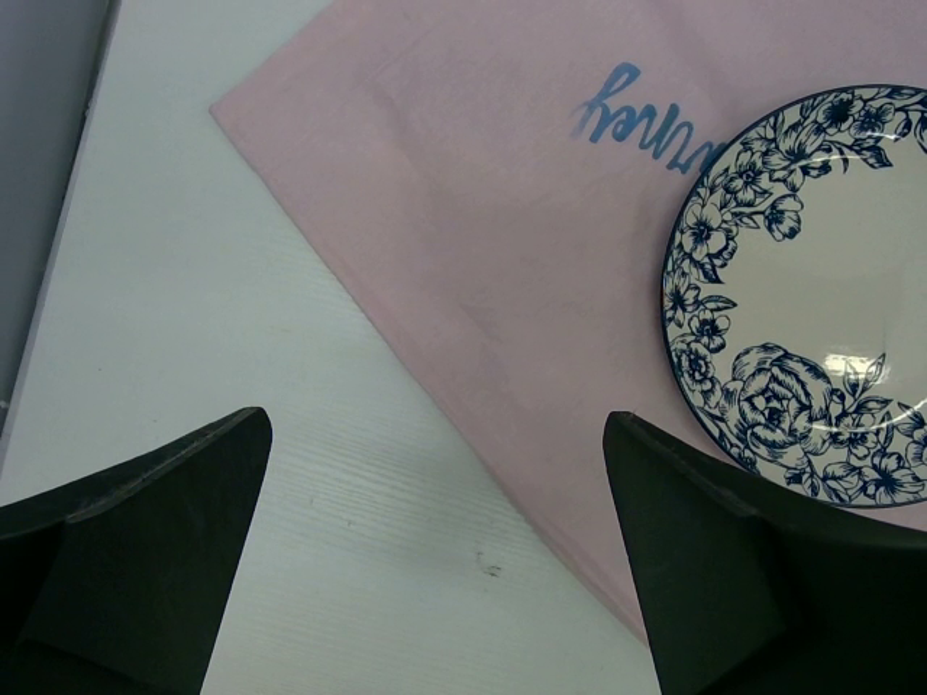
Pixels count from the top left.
The fingertips would come level with the cloth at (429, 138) after a forward move of 20.5 cm.
The patterned plate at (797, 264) lies to the gripper's right.
Aligning the TCP with the cloth requires a shift to the left.
